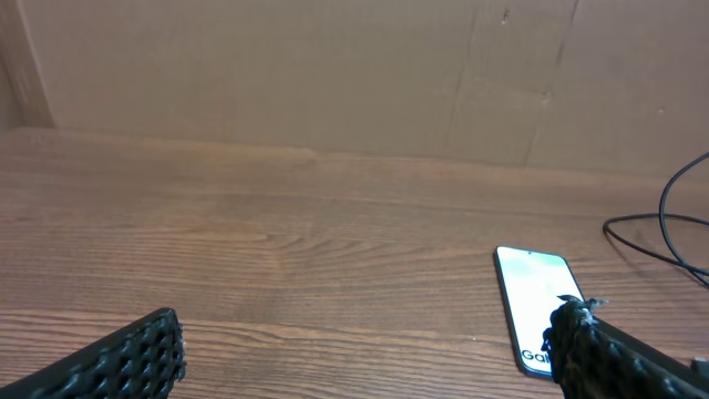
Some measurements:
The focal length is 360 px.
> how much do we shift the wrist sideways to center the fingers on the phone
[inches] Count left as positive.
-7.2
> how much further forward from the fingertips to the phone
[inches]
8.8
